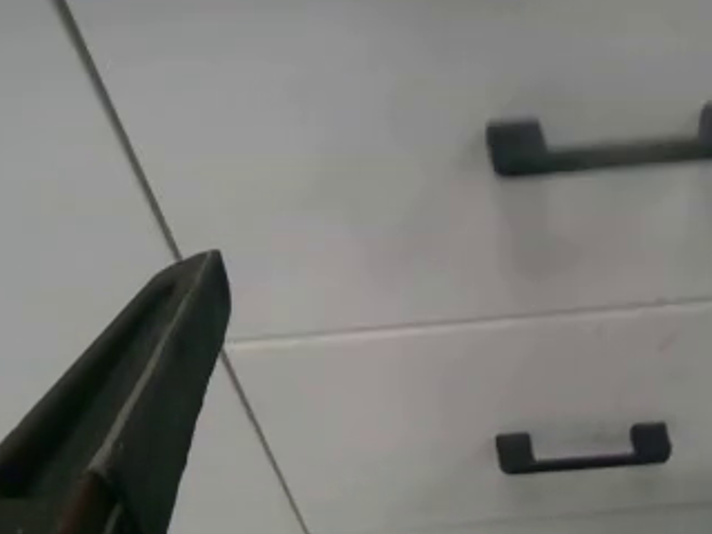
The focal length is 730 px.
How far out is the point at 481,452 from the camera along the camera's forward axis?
45.5 cm

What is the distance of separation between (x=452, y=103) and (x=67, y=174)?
0.494 ft

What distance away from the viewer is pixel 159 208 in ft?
1.022

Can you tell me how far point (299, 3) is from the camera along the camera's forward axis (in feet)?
0.801

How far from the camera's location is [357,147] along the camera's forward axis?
286 mm

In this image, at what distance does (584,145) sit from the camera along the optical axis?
282 millimetres

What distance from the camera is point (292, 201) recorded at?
12.04 inches

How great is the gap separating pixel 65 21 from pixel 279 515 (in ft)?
1.199

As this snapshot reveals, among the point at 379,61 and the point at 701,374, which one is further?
the point at 701,374

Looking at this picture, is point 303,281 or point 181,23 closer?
point 181,23

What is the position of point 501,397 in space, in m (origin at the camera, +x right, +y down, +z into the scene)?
(0.084, 0.075, 0.409)

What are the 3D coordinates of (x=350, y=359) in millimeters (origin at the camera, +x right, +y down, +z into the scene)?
(-2, 48, 382)

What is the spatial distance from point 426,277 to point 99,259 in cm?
14.3

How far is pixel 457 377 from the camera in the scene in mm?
395

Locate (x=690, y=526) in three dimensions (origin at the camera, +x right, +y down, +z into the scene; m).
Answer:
(0.267, 0.207, 0.542)

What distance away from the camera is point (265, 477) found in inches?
18.57

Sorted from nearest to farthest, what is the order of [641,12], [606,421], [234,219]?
[641,12], [234,219], [606,421]

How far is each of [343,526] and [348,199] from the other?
31.4 centimetres

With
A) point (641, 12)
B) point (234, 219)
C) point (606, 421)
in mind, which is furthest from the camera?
point (606, 421)

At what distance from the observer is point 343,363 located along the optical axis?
385 mm

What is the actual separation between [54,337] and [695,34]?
314mm

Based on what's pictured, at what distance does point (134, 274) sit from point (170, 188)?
0.056m

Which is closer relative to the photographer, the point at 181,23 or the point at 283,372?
the point at 181,23
